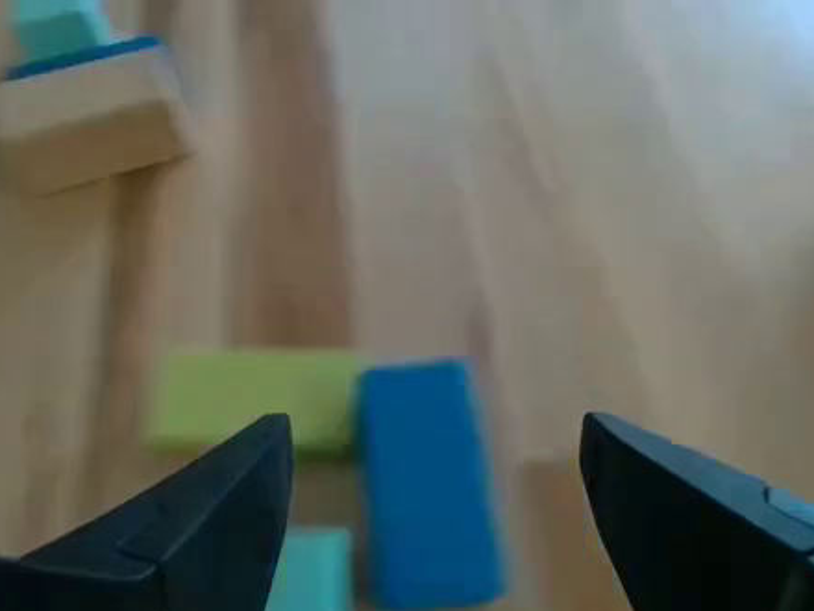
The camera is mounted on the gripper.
If the green block @ (224,387) drifted to the left in the image, would it gain clearance from the blue block @ (435,558)? -> Yes.
With a depth crop keeping only points farther than some threshold, which of the tan block @ (86,119) or the blue block @ (435,558) could be kept while the other is removed? -> The tan block.
Suppose the camera were aimed squarely at the green block @ (224,387). Which way, left or right, should it pan to center the blue block @ (435,558)? -> Right.
Suppose the picture is rotated 360 degrees. Which side of the gripper would the tan block @ (86,119) then be on, right or left? -> Left.
If you read the image row by row starting at the top edge, which of the blue block @ (435,558) or the green block @ (224,387) comes up first? -> The green block.
